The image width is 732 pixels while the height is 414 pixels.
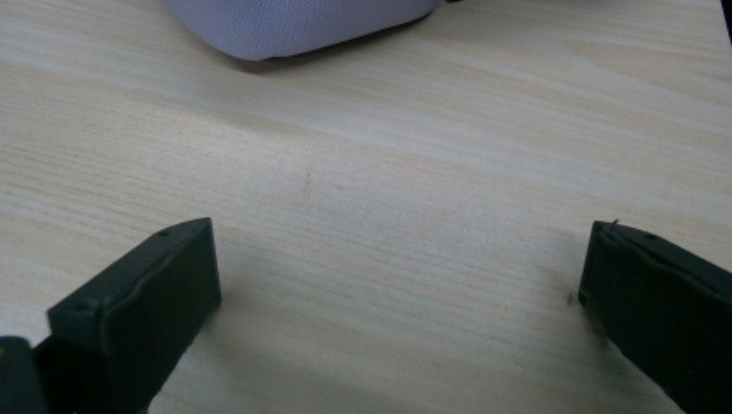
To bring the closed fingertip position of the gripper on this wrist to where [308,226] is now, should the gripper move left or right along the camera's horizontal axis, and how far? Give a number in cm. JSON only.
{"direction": "left", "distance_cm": 2.5}

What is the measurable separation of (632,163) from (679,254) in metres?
0.063

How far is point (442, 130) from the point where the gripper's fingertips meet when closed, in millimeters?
40

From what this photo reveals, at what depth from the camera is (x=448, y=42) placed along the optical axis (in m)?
0.144

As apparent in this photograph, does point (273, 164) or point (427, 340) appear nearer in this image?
point (427, 340)

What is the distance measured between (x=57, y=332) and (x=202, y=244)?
2.9cm

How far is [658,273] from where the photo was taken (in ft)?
0.220

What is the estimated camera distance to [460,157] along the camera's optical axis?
0.394ft

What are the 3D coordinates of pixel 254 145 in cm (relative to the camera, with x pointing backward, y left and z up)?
(-12.1, 3.5, 2.0)

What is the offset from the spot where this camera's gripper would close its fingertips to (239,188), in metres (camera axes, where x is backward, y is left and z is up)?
(-0.001, 0.047, 0.014)

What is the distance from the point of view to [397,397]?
0.293 ft

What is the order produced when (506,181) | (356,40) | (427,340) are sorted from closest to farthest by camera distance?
(427,340), (506,181), (356,40)

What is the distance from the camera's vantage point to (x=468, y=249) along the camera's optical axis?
0.106 m

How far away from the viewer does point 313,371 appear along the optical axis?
9.2cm

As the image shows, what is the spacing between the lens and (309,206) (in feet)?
0.366

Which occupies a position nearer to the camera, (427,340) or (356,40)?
(427,340)

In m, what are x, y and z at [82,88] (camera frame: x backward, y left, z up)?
(-0.132, 0.100, 0.042)

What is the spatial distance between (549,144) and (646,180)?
0.031m

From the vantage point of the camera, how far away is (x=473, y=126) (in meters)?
0.126

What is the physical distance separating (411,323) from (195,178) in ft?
0.254

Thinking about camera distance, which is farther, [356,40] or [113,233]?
[356,40]

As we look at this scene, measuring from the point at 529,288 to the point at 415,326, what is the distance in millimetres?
33

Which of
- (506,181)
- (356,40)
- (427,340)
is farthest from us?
(356,40)

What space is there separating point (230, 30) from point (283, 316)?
9.1cm

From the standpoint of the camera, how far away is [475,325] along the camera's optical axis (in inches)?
3.82

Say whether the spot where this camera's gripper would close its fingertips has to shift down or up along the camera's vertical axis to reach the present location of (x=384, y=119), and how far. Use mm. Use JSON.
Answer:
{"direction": "up", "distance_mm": 38}

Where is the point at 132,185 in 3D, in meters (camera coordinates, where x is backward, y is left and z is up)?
(-0.114, 0.071, 0.007)
